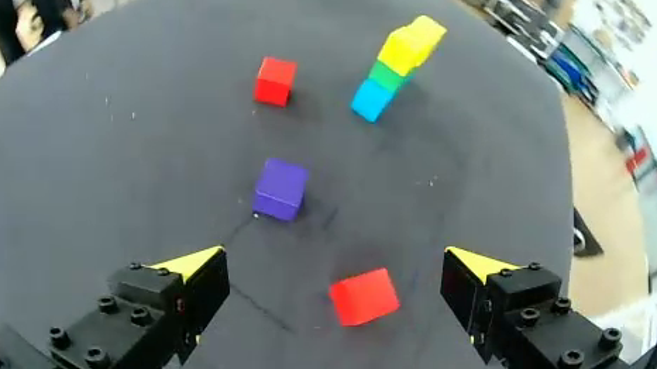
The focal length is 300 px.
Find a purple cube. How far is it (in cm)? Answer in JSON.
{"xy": [281, 189], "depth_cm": 19.0}
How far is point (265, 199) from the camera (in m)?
0.188
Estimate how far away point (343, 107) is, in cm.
29.7
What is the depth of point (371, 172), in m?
0.260
